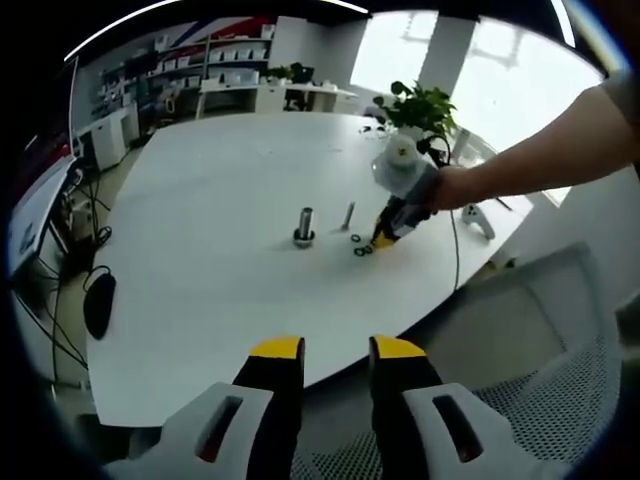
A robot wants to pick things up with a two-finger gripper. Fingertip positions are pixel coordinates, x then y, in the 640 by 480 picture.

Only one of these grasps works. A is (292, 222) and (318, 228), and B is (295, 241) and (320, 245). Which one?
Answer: A

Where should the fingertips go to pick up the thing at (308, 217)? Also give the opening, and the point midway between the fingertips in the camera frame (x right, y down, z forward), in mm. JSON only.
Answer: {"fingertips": [[293, 224], [316, 228]], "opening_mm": 37, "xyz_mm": [-47, -29, 334]}

